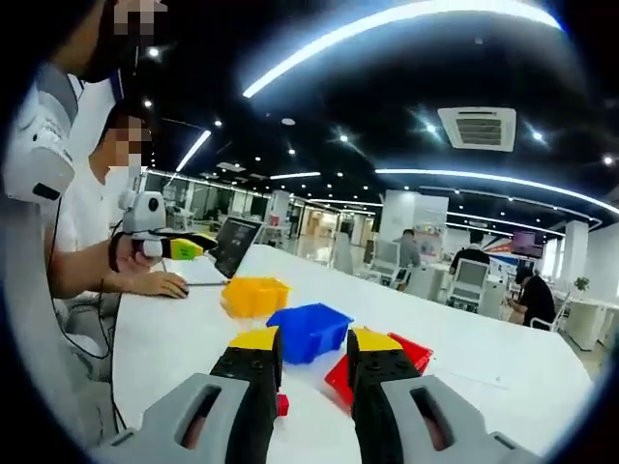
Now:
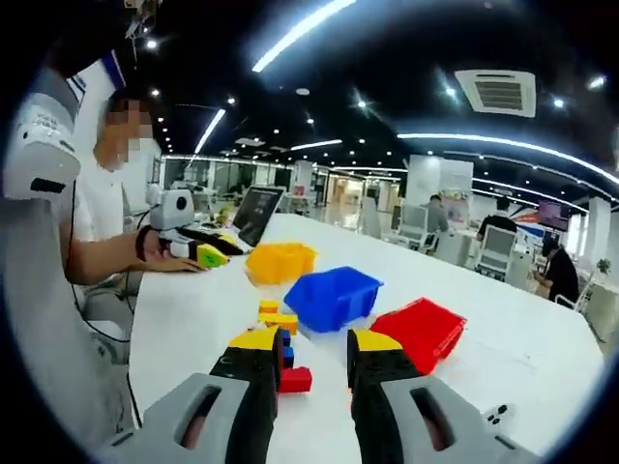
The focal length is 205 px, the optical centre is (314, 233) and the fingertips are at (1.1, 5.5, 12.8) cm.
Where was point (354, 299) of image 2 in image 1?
[325, 335]
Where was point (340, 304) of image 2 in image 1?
[312, 339]
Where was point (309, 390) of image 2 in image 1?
[286, 414]
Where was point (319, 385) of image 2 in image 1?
[296, 410]
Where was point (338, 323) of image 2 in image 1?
[309, 356]
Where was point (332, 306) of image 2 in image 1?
[304, 341]
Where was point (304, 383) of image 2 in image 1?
[282, 408]
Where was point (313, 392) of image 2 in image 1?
[291, 417]
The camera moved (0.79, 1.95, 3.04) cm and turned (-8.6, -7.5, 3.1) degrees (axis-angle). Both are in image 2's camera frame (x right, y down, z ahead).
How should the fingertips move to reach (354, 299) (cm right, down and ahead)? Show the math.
In image 1: (325, 335)
Lens distortion: small
Without the rotation = (325, 335) rotated by (8.6, 7.5, -3.1) degrees = (355, 299)
Disparity in x = 355 − 354 = 1 px, too small to triangulate
Depth by eye ≈ 36.5 cm
Right of the camera ≈ 7.5 cm
Down from the camera ≈ 12.2 cm
From the fingertips = (right, down, depth) − fingertips = (7.5, 12.2, 36.5) − (1.1, 5.5, 12.8) = (6.4, 6.7, 23.7) cm
Between the fingers? no
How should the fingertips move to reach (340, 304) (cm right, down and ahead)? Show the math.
In image 1: (312, 339)
Lens distortion: small
Without the rotation = (312, 339) rotated by (8.6, 7.5, -3.1) degrees = (343, 303)
Disparity in x = 343 − 340 = 3 px, too small to triangulate
Depth by eye ≈ 33.7 cm
Right of the camera ≈ 4.6 cm
Down from the camera ≈ 12.1 cm
From the fingertips = (right, down, depth) − fingertips = (4.6, 12.1, 33.7) − (1.1, 5.5, 12.8) = (3.5, 6.6, 20.9) cm
Between the fingers? no
